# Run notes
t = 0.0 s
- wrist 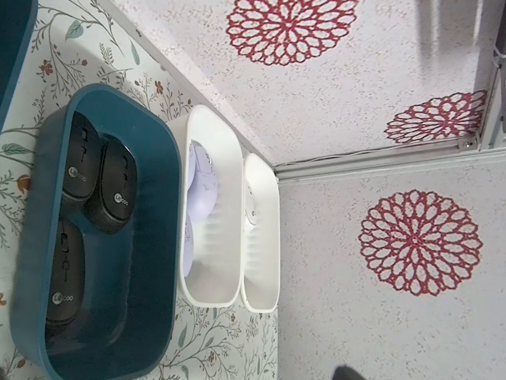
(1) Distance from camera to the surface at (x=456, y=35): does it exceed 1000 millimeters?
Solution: No.
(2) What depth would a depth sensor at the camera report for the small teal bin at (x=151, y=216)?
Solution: 388 millimeters.
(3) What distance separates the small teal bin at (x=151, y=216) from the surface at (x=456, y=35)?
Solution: 483 millimeters.
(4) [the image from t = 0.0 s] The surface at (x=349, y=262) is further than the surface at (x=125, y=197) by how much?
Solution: 516 millimeters.
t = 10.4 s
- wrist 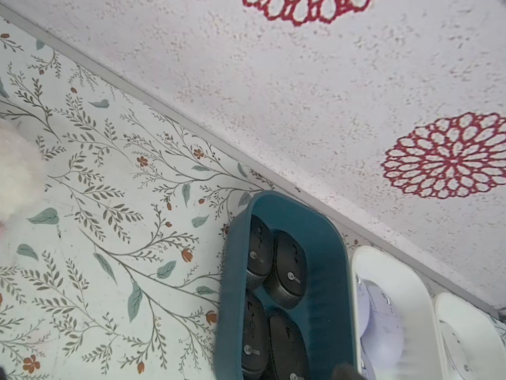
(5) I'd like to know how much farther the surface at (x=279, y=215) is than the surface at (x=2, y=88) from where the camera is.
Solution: 148 millimeters.
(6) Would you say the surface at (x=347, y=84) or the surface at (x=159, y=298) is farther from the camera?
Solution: The surface at (x=347, y=84).
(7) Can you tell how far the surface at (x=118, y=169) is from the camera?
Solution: 399 millimeters.
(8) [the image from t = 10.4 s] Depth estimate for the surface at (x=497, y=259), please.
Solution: 738 millimeters.
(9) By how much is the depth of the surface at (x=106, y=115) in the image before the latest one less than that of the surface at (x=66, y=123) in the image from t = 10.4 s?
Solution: 59 millimeters.
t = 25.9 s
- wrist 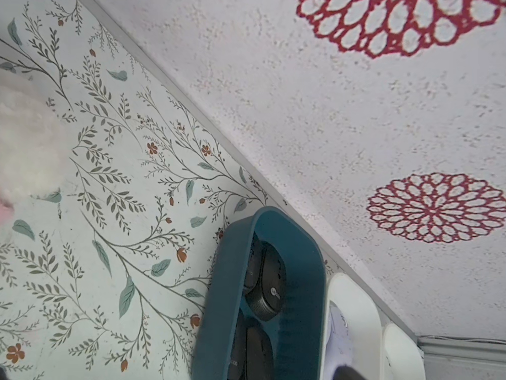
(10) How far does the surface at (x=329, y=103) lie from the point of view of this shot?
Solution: 479 millimeters.
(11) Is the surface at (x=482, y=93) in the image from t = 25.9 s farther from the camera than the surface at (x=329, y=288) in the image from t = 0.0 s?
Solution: No.
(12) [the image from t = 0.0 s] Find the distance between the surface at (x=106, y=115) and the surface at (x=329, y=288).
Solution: 696 millimeters.
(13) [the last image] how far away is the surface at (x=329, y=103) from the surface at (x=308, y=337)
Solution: 293 millimeters.
